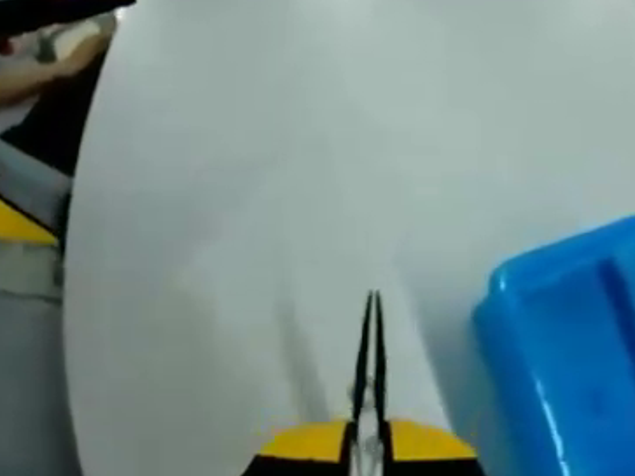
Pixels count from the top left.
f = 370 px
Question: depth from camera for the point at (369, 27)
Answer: 28.7 centimeters

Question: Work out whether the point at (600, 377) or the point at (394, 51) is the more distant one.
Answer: The point at (394, 51)

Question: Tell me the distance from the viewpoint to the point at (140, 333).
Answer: 19.0 centimeters

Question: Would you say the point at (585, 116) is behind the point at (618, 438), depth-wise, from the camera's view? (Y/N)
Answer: Y

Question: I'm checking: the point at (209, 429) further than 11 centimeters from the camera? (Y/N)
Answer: Y

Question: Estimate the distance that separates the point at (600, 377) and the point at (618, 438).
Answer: 4.2 centimeters

